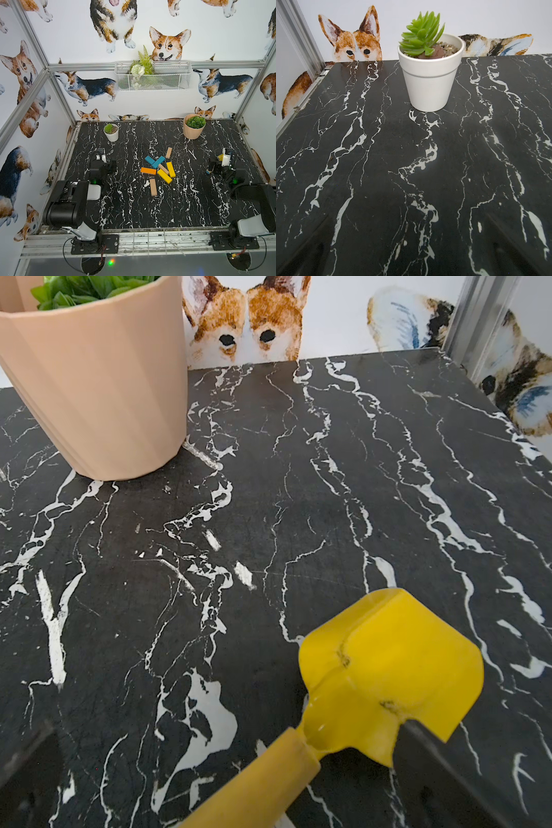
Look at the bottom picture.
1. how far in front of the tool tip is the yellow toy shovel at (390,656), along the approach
54 mm
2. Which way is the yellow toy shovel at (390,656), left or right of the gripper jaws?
right
